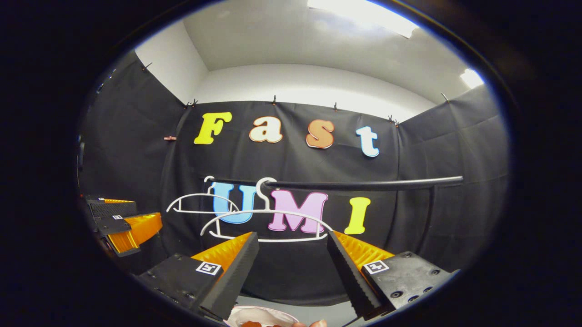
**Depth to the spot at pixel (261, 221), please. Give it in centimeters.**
81.0 cm, roughly.

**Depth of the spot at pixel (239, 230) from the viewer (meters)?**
About 0.787 m from the camera.

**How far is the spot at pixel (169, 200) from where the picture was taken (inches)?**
30.4 in, roughly.

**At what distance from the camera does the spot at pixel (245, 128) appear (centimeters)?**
Somewhere near 98.2 cm.

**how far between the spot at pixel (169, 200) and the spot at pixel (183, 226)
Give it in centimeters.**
24.4 cm or so.

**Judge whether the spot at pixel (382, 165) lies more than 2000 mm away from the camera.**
No.

